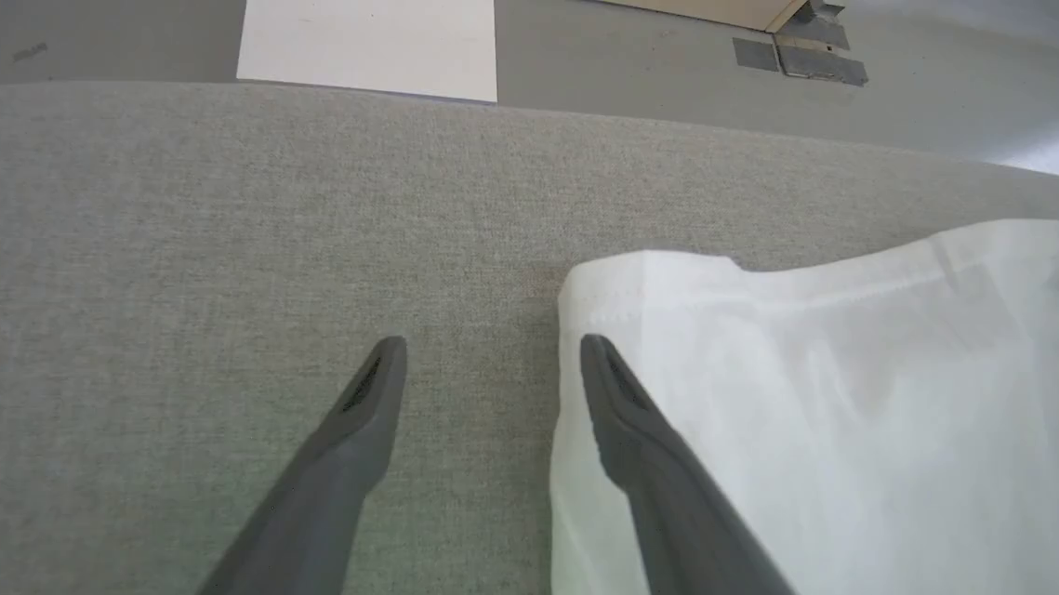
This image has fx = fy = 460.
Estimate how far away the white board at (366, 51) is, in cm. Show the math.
True size ≈ 22.5 cm
Edges: (240, 51), (495, 51)
Size in the image = 495 - 240 = 255 px
Depth = focal length × true size / size in the image = 460 × 22.5 / 255 = 40.6 cm
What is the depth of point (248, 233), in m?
0.134
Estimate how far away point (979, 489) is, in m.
0.151
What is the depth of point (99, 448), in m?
0.115
